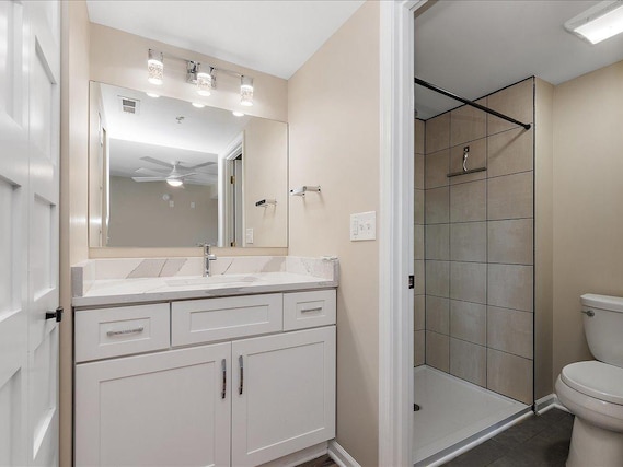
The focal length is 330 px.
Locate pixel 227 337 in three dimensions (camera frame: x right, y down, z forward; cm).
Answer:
(-37, 45, 143)

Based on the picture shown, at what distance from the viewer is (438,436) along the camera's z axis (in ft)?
6.04

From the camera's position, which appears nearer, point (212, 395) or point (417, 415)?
point (212, 395)

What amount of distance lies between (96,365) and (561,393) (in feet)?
6.91

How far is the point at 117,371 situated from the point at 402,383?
1121 mm

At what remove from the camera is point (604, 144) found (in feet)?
6.71

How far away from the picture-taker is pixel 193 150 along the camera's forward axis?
2.06 meters

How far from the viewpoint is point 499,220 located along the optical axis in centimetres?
236

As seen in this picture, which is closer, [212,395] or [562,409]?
[212,395]

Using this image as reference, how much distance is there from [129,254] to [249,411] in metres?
1.08

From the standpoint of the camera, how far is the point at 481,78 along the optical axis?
222 cm

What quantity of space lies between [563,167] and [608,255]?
0.63m

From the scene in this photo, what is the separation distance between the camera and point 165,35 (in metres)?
1.83

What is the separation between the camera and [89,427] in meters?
1.18

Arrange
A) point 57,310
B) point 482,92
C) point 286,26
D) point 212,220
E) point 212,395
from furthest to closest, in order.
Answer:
point 482,92, point 212,220, point 286,26, point 212,395, point 57,310

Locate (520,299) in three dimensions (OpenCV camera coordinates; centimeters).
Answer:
(143, 45, 222)

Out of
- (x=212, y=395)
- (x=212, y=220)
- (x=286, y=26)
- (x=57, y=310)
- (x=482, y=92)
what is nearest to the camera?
(x=57, y=310)

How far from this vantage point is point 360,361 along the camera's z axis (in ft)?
5.09

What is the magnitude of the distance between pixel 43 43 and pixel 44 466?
1171mm

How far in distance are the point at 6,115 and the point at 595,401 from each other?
2250 mm

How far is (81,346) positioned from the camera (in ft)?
3.85

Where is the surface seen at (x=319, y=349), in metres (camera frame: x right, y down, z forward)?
(0.04, 0.59, 1.66)
